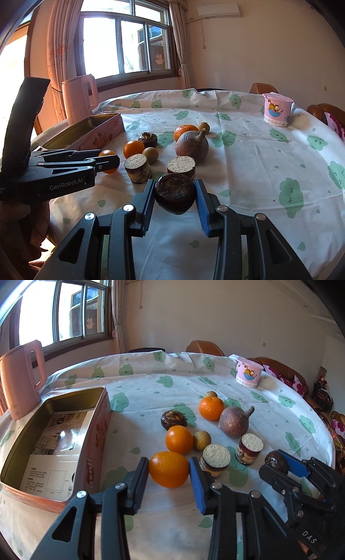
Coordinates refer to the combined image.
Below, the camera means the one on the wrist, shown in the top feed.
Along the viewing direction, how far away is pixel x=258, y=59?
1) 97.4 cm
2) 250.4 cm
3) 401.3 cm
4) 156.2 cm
4
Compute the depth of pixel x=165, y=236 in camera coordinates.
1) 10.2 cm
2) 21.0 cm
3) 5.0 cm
1
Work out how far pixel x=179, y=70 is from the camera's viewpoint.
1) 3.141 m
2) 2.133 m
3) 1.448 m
2
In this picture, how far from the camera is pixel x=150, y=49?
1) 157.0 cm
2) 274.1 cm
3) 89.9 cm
1
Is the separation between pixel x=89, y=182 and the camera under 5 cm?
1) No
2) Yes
1
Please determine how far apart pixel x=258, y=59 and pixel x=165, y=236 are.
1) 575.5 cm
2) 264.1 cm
2
